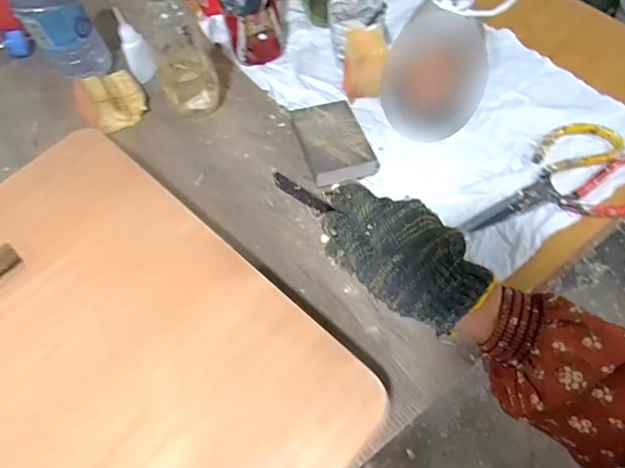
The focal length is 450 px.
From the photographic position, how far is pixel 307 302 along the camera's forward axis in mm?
423

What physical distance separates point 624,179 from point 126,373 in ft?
1.672

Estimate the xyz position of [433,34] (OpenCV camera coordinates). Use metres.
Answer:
(0.122, -0.201, 0.454)

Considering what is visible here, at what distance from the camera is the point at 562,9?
55.4cm

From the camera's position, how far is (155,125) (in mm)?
542

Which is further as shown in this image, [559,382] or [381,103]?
[381,103]

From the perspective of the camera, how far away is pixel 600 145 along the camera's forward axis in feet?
1.620

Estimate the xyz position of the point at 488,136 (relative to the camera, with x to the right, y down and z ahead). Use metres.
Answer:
(0.197, -0.109, 0.503)

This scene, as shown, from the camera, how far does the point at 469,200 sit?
474 mm

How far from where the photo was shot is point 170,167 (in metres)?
0.509

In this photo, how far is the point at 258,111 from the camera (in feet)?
1.783

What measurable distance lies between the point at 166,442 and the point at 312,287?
0.589 feet

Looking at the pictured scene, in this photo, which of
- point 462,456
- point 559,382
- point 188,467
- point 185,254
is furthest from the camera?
point 462,456

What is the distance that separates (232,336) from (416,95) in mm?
321

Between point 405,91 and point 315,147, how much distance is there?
0.393 feet

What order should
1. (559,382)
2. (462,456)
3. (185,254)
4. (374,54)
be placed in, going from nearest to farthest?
(559,382), (185,254), (374,54), (462,456)

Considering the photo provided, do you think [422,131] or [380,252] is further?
[422,131]

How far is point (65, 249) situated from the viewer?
1.337ft

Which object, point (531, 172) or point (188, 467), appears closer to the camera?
point (188, 467)

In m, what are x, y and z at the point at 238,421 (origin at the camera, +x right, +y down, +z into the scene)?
(-0.055, 0.138, 0.332)

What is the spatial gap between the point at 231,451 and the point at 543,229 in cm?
35.4

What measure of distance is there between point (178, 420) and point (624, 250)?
137.2 centimetres

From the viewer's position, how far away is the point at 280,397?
334mm
